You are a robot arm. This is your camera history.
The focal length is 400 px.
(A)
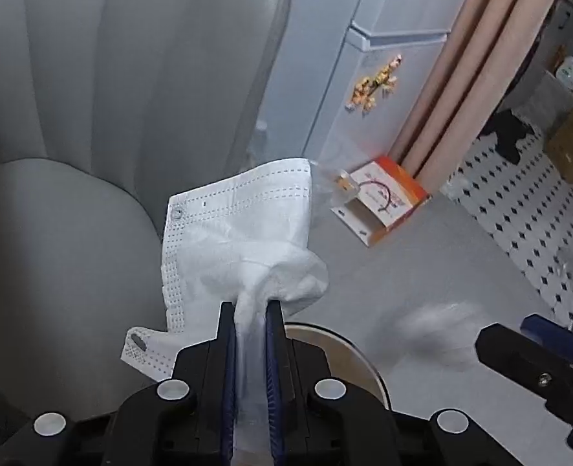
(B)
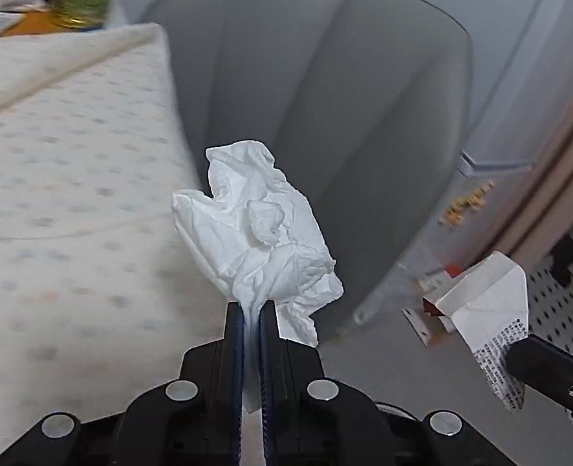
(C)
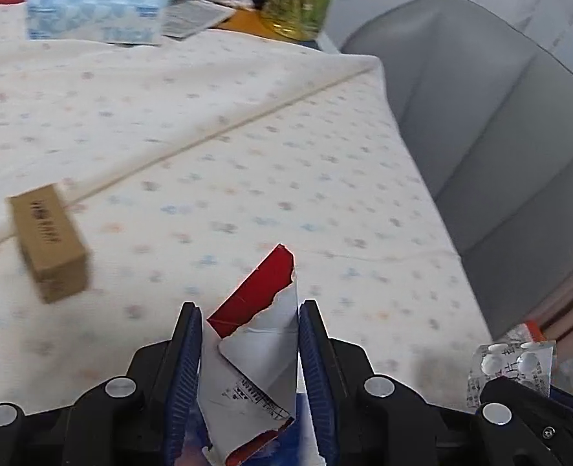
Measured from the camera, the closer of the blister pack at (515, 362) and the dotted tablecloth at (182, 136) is the blister pack.
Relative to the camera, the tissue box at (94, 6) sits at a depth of 28.5 centimeters.
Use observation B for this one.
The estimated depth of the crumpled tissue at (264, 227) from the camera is 12.8 centimeters.
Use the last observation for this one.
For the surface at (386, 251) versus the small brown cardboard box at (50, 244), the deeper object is the surface at (386, 251).
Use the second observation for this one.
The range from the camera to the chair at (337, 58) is 49.6 centimeters.
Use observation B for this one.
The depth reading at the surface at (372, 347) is 115.4 centimeters.
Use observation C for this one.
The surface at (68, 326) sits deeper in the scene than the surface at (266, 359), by 4.1 centimeters.
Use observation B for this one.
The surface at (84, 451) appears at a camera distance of 6.3 centimeters.
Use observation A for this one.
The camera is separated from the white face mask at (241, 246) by 13.1 centimeters.
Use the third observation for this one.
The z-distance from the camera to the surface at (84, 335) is 16.1 centimeters.
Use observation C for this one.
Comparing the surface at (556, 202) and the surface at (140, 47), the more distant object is the surface at (556, 202).
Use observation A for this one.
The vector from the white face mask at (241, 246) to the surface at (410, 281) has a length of 111.5 centimeters.
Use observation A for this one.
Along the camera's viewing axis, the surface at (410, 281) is 116.5 centimeters out.
